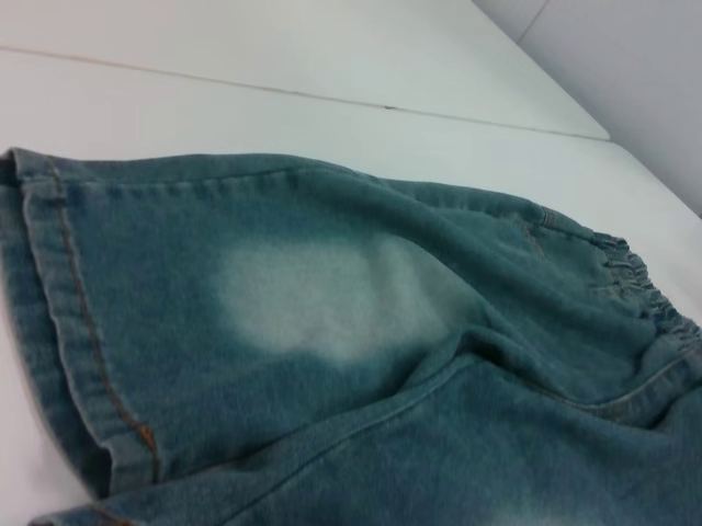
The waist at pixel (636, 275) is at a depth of 21.8 inches.
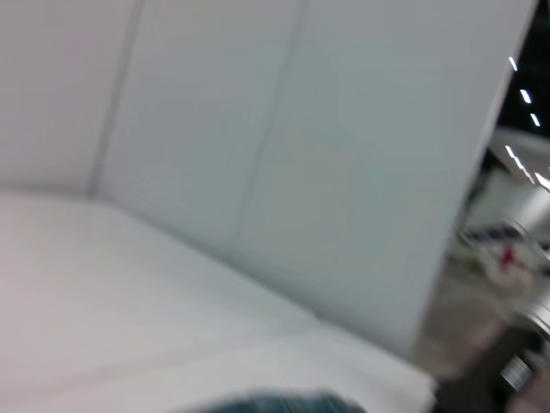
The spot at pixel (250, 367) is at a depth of 24.2 inches.
